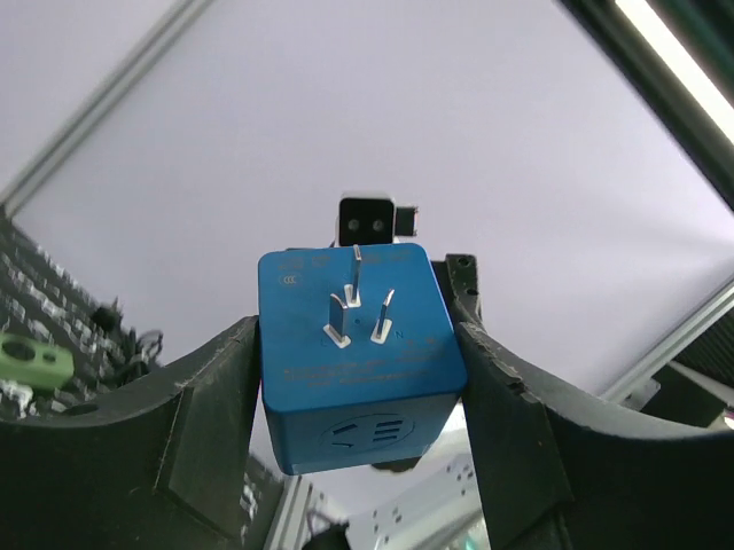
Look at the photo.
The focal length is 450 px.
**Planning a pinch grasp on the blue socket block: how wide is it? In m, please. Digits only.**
0.058

